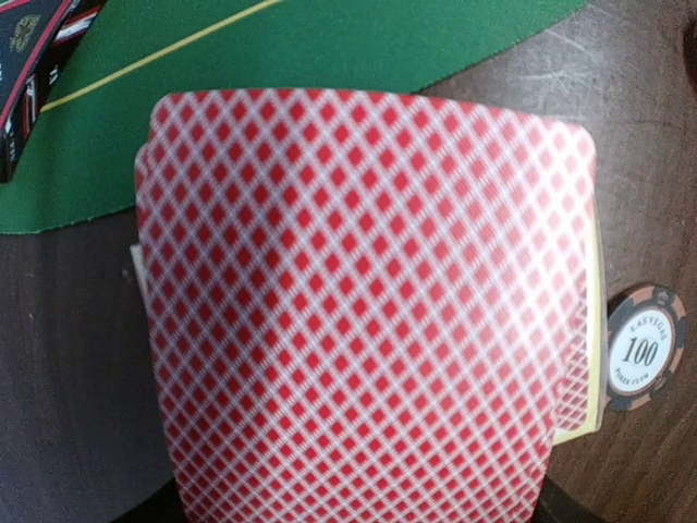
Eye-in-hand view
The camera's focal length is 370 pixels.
Q1. Point (239, 52) and point (339, 333): which is further from the camera? Return JSON.
A1. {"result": "point (239, 52)"}

Q2. Estimate how far point (332, 86) lies from point (353, 48) in the physical scene. Give it in centimeters. Roughly is fine. Return JSON.
A2. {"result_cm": 1}

Q3. delta depth point (332, 86) vs point (144, 158) in centimeters? Roughly is fine. Return JSON.
A3. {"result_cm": 3}

Q4. Need depth of point (353, 48) from the camera. Give it in centimeters. Roughly is fine. Return JSON.
A4. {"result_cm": 7}

Q5. In this image, which is closer: point (50, 220) or point (258, 224)? Return JSON.
A5. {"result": "point (258, 224)"}

Q6. If you measured straight from point (144, 158) to point (50, 220) with a ruler, what would you get in centimeters? Roughly is fine. Return JSON.
A6. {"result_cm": 7}

Q7. How far is point (339, 333) to point (258, 224) in centimeters? Roughly is fine. Return JSON.
A7. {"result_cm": 2}

